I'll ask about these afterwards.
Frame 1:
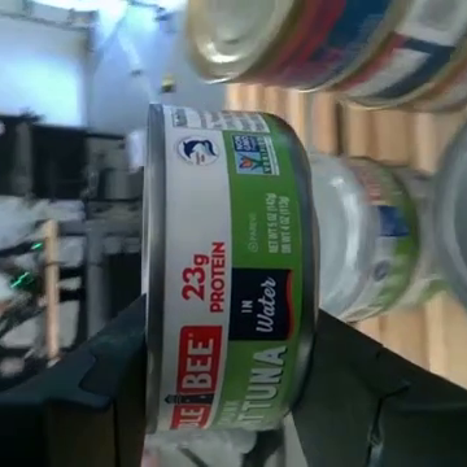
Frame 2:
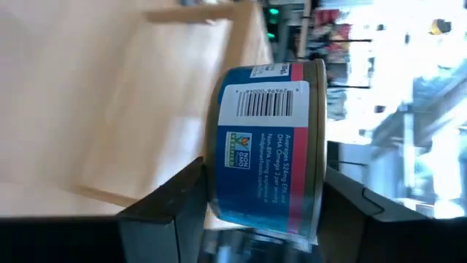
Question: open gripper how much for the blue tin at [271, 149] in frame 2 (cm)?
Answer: Approx. 4 cm

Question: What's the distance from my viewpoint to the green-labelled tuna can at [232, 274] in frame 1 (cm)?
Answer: Approx. 8 cm

